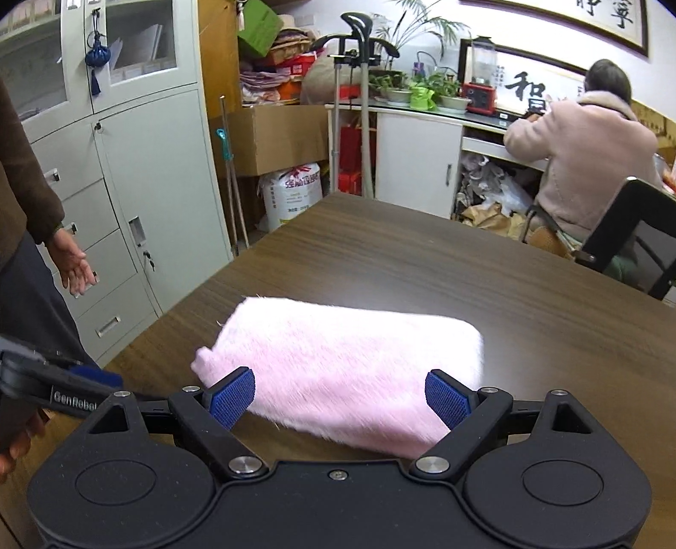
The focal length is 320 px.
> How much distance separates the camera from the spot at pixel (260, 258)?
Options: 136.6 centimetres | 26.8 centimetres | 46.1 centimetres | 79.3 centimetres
46.1 centimetres
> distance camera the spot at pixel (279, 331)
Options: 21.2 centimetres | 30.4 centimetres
30.4 centimetres
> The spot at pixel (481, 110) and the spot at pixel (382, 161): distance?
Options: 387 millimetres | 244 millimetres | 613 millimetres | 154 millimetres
613 millimetres
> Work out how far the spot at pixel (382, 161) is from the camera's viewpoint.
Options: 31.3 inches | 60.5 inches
60.5 inches
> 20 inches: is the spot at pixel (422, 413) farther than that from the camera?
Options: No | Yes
No
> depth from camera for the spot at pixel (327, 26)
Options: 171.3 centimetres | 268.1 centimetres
171.3 centimetres
